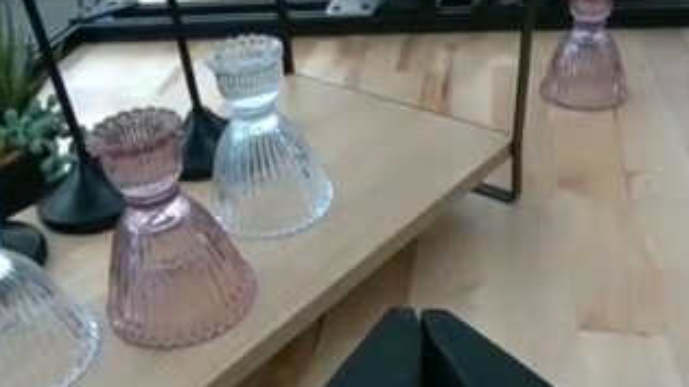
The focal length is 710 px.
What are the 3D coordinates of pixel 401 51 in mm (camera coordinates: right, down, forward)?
(56, -140, 703)

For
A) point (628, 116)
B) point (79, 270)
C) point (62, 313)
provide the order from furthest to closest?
point (628, 116) → point (79, 270) → point (62, 313)

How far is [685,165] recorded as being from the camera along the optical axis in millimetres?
484

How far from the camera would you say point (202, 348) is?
0.315 m

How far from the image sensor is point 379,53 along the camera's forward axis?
2.306ft

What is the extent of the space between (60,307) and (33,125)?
204 millimetres

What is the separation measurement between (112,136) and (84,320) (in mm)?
90

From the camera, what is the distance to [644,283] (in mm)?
387

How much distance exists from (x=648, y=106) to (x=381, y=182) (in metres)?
0.269

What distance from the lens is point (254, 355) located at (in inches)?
12.39

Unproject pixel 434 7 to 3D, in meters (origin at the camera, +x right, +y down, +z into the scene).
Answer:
(0.093, -0.192, 0.736)

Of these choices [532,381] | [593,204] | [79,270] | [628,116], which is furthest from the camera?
[628,116]

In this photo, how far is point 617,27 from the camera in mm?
703

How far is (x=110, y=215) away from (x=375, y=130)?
179mm

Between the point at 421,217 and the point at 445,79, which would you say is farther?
the point at 445,79

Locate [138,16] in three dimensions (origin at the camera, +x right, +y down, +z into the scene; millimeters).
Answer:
(-238, -205, 828)

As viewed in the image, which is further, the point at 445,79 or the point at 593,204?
the point at 445,79

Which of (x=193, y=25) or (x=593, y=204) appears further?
(x=193, y=25)

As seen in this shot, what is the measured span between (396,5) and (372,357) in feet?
2.251

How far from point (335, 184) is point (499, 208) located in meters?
0.115

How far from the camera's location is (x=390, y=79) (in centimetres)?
64.5

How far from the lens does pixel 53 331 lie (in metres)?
0.303

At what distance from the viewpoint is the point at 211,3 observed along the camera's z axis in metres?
0.822
